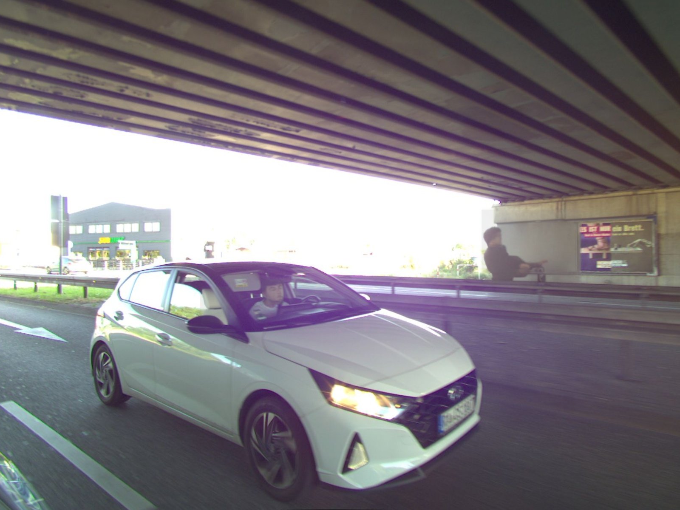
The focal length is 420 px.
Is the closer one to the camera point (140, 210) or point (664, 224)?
point (664, 224)

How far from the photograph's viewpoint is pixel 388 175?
19119 millimetres

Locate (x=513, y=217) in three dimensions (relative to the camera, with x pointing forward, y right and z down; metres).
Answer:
(24.85, 10.13, -2.10)

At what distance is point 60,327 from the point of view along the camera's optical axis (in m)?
8.94

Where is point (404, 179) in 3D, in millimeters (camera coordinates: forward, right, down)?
(19463, 2970, -3348)

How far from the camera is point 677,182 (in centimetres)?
2039

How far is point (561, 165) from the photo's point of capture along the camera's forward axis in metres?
16.9

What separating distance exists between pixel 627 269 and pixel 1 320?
82.0ft

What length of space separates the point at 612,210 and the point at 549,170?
6455 mm

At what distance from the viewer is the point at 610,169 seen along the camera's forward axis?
1772 cm

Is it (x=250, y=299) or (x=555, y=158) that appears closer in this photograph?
(x=250, y=299)

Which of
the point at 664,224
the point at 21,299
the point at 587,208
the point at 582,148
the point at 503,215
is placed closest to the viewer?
the point at 21,299

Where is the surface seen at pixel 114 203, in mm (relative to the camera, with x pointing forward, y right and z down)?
(54134, -28864, -6362)

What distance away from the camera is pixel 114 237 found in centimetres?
5396

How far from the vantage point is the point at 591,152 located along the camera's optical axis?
16.1 metres

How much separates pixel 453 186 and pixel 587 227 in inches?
305

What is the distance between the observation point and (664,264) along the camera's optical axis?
2029 centimetres

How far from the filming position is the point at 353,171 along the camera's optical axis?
17.7 metres

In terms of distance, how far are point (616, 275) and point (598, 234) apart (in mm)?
2177

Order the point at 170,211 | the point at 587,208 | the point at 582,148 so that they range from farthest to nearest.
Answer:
the point at 170,211 > the point at 587,208 > the point at 582,148

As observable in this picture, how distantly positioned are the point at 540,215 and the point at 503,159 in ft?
32.2

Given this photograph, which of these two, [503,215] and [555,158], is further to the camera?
[503,215]

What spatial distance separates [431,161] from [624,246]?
40.5 ft
